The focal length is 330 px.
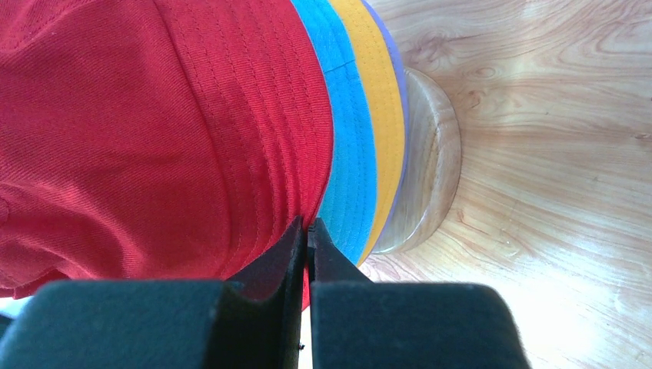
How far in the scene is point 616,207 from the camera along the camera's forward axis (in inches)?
5.86

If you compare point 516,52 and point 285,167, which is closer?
point 285,167

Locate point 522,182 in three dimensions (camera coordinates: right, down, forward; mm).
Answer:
(112, 0, 184)

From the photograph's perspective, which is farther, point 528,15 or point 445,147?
point 445,147

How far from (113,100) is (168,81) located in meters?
0.02

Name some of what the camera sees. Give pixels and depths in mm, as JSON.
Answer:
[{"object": "mushroom-shaped wooden stand", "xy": [427, 161], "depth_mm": 232}]

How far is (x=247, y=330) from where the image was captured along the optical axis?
4.6 cm

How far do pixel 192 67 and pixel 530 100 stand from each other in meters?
0.17

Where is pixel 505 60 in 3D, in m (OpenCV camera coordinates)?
(0.109, -0.073, 0.195)

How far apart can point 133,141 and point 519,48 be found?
20.6 centimetres

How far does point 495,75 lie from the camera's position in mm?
200

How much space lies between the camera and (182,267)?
0.14 m

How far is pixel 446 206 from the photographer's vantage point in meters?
0.23

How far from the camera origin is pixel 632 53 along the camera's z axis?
0.478 feet

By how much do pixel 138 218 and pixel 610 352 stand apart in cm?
21.5

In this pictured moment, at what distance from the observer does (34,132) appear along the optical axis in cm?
11.8

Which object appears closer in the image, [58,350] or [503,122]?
[58,350]

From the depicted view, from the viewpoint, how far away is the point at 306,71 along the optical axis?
137mm
